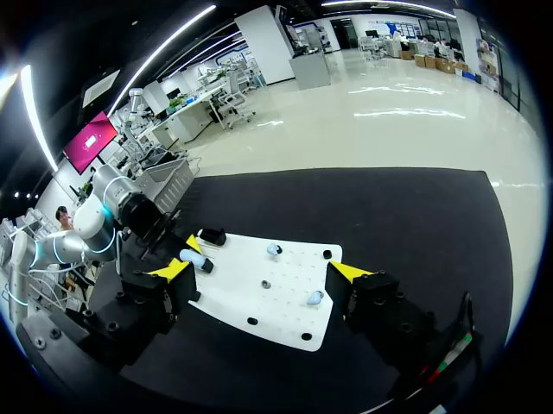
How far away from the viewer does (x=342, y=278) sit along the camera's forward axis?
0.274ft

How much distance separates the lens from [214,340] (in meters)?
0.22

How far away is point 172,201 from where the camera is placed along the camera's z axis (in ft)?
1.65

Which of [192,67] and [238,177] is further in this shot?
[192,67]

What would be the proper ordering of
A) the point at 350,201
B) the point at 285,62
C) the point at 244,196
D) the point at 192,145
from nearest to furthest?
the point at 350,201 → the point at 244,196 → the point at 192,145 → the point at 285,62

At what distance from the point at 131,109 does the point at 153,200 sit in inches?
99.69

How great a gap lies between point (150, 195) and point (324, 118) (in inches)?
85.49

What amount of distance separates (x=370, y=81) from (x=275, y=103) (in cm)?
198.1

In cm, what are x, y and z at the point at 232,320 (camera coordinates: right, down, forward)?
(-5.0, 18.1, 23.2)

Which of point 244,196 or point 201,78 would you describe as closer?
point 244,196

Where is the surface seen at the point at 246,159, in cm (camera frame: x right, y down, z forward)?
(-23.0, -50.1, 212.6)

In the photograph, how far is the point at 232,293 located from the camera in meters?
0.26

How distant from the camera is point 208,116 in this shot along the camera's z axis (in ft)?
12.54

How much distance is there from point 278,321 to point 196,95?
4.71 meters

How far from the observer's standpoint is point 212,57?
4.42 meters

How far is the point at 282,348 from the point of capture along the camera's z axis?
7.22 inches

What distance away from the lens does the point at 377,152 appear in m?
1.33

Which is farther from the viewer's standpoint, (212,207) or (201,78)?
(201,78)

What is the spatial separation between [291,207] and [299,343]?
0.782ft

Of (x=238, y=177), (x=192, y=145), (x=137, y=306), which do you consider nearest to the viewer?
(x=137, y=306)

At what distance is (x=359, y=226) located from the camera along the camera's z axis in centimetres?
26.3

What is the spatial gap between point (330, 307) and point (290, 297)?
0.06 m

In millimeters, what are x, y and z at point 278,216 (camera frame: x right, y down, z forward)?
(23, 28, 341)
